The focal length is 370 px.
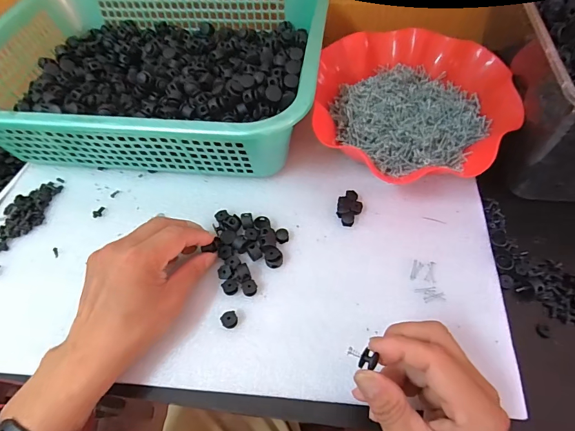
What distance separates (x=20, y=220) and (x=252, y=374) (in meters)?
0.30

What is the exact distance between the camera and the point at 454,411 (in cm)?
20.5

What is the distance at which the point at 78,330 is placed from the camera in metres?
0.28

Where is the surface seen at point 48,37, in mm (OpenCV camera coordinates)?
(-322, -241, 510)

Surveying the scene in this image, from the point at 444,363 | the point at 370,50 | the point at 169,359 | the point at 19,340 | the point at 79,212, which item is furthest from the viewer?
the point at 370,50

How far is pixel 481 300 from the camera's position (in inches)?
12.46

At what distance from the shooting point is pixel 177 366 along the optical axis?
1.024 ft

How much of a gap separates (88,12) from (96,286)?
465mm

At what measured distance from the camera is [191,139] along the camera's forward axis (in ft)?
1.17

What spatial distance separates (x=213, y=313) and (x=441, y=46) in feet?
1.35

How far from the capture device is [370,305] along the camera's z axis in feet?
1.07

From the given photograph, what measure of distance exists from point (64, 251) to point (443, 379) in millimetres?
367

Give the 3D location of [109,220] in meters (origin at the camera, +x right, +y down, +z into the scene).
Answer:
(-0.190, 0.005, 0.400)

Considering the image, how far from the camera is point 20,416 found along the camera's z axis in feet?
0.83

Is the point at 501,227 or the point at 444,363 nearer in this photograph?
the point at 444,363

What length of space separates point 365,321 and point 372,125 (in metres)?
0.20

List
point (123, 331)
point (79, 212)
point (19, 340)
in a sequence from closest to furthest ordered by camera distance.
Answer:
point (123, 331) → point (19, 340) → point (79, 212)

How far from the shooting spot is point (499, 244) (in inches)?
14.07

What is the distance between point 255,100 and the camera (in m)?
0.38

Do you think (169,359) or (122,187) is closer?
(169,359)

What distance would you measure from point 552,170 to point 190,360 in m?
0.38

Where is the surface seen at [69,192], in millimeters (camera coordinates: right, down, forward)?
(-246, -26, 426)

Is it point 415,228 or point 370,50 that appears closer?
point 415,228
